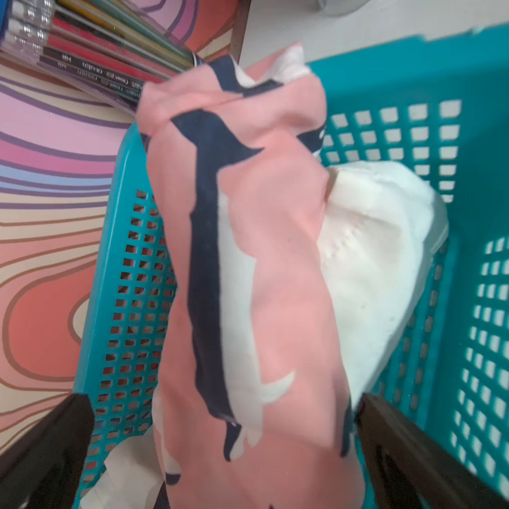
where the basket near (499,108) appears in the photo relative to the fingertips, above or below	above
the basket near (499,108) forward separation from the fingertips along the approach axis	5.8 centimeters
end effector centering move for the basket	10.7 centimeters right, 8.4 centimeters up
